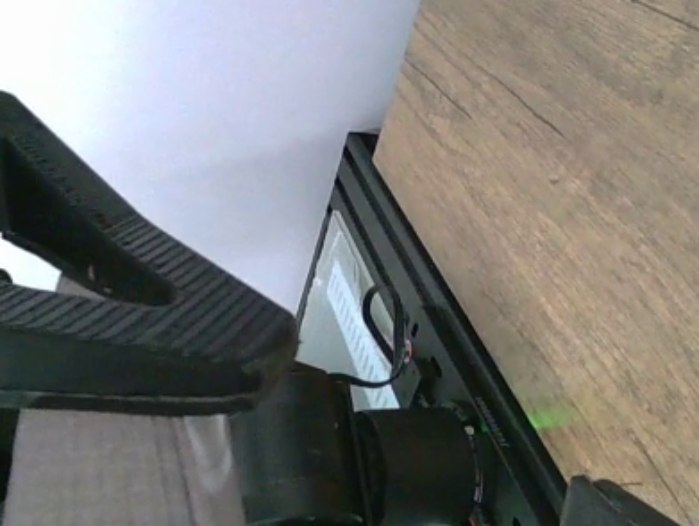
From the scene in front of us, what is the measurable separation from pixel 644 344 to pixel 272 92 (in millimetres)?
367

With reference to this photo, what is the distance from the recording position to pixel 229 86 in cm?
53.9

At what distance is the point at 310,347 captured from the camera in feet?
2.173

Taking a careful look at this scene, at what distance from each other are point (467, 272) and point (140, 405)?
342mm

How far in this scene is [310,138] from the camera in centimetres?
59.0

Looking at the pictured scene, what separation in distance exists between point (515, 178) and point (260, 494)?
0.200m

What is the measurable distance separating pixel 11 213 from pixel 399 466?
26.4cm

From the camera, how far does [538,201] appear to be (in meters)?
0.345

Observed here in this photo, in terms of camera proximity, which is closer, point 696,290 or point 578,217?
point 696,290

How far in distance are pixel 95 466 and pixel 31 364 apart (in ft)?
0.048

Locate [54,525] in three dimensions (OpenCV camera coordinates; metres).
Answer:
(-0.025, 0.022, 0.058)

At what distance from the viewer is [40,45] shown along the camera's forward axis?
47.9 centimetres

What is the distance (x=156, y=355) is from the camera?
0.073 m

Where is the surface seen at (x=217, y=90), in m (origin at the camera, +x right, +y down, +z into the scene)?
(-0.103, -0.134, 0.539)

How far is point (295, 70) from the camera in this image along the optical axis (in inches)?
21.52

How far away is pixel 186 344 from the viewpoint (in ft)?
0.246

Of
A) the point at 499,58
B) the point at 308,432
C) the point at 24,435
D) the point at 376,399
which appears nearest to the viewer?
the point at 24,435

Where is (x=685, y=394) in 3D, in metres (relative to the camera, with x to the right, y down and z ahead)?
(0.122, 0.048, 0.259)

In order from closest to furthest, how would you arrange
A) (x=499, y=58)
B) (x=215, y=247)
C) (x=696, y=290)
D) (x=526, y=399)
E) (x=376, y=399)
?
(x=696, y=290) → (x=526, y=399) → (x=499, y=58) → (x=376, y=399) → (x=215, y=247)

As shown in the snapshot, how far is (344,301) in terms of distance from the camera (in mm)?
585

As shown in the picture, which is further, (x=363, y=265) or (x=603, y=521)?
(x=363, y=265)

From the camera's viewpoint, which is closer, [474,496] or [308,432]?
[308,432]

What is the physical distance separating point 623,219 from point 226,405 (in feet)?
0.830
